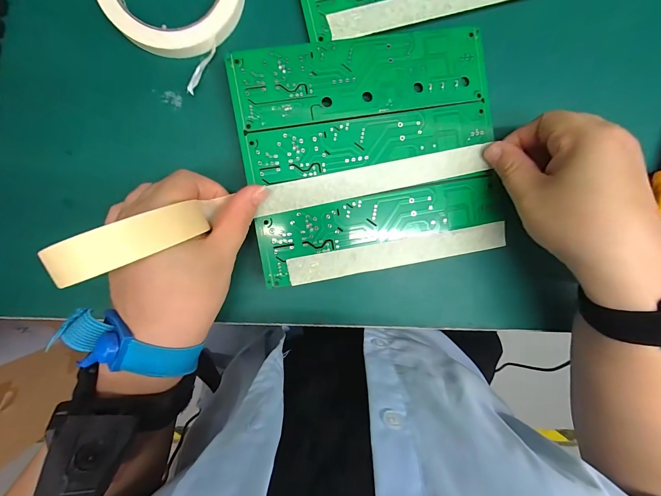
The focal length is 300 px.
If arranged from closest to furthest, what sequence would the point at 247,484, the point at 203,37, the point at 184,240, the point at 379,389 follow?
the point at 247,484 < the point at 184,240 < the point at 379,389 < the point at 203,37

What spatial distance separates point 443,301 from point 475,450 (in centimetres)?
11.4

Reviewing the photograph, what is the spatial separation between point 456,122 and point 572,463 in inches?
9.08

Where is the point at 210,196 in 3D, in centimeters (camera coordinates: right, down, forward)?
(-7.9, -3.4, 19.9)

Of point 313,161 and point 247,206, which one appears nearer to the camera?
point 247,206

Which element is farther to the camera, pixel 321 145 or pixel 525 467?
pixel 321 145

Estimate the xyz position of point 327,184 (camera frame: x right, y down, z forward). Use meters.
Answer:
(-0.002, -0.046, 0.220)

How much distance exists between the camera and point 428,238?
237 mm

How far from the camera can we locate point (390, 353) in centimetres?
23.9

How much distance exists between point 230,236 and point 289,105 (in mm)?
106

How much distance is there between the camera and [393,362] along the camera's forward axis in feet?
0.736

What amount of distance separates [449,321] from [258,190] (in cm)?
18.2

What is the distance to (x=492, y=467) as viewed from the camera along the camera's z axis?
142 millimetres

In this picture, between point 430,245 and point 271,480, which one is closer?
point 271,480

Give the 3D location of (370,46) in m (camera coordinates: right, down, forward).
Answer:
(0.029, -0.149, 0.224)

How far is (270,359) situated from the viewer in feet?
0.687

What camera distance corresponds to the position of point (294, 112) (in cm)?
22.1

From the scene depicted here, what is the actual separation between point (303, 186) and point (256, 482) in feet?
0.563

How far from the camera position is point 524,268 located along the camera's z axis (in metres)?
0.247

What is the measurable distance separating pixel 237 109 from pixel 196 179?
6.7 cm

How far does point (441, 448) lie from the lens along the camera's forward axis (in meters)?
0.150

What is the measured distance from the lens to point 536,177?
0.191 meters

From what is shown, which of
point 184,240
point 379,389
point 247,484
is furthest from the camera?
point 379,389
